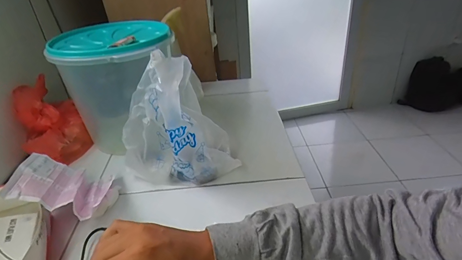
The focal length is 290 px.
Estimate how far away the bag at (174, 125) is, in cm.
51.9
